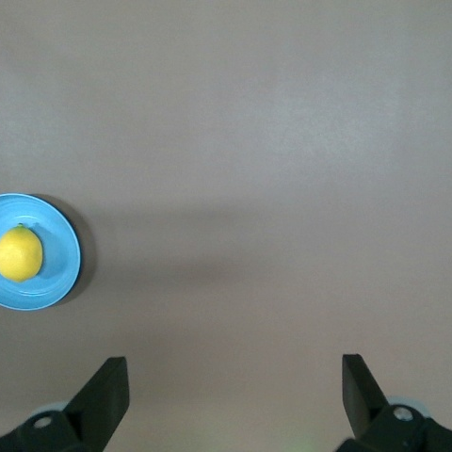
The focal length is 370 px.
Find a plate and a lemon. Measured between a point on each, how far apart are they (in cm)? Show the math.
Plate: at (50, 282), depth ≈ 61.2 cm
Lemon: at (19, 255), depth ≈ 55.7 cm
Gap in the image plane ≈ 5.3 cm
Depth gap = 61.2 - 55.7 = 5.5 cm
Straight-line distance = sqrt(gap in the image plane^2 + depth gap^2) = sqrt(5.3^2 + 5.5^2) = 7.6 cm
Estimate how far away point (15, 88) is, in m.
0.572
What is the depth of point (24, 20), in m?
0.555
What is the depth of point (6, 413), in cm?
67.3
